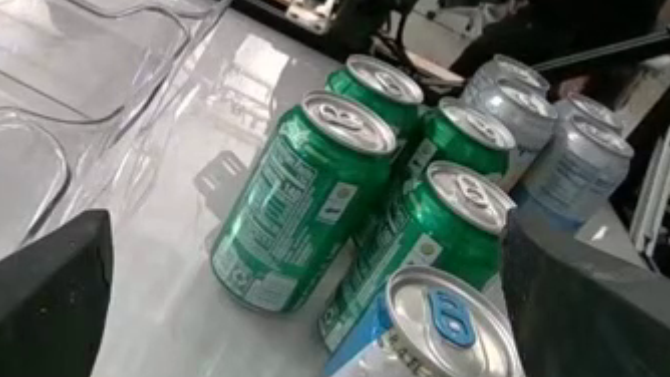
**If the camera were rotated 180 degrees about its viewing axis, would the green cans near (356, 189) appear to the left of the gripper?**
yes

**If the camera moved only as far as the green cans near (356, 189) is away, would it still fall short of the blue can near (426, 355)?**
no

